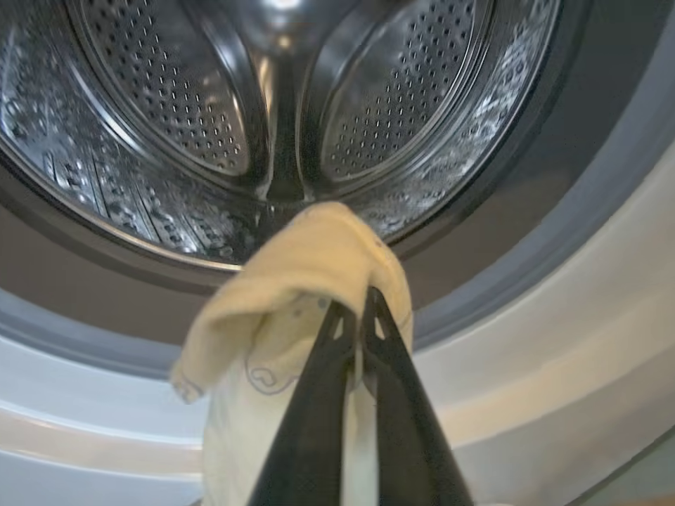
**What is the distance between the camera and pixel (560,320)? Report lengths in cm. Answer in a sentence.**
It's 15.6 cm away.

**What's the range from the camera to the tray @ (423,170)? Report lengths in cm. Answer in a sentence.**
I don't see the tray anywhere in the frame.

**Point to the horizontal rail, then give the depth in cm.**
I don't see a horizontal rail.

**What's the spatial distance between pixel (3,263) and the washing machine @ (614,317)? Report lengths in cm. Tell me briefly.**
About 27.8 cm.

